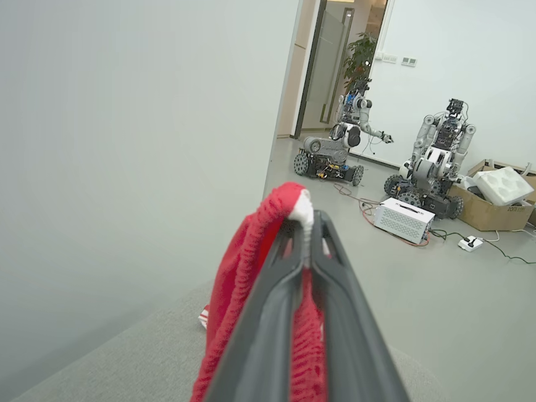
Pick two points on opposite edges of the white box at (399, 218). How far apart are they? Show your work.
Actual span: about 36.0 cm
Edge pixels: (377, 208), (426, 230)
Span in pixels = sqrt((426 - 377)^2 + (230 - 208)^2) = 54 px
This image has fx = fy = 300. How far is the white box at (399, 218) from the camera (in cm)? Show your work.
Depth = focal length * actual span / span in pixels = 300 * 36.0 / 54 = 200.0 cm
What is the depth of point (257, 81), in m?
0.945
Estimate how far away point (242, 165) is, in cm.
103.0
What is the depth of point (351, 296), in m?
0.069
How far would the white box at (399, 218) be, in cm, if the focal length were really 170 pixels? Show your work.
Depth = focal length * actual span / span in pixels = 170 * 36.0 / 54 = 113.3 cm
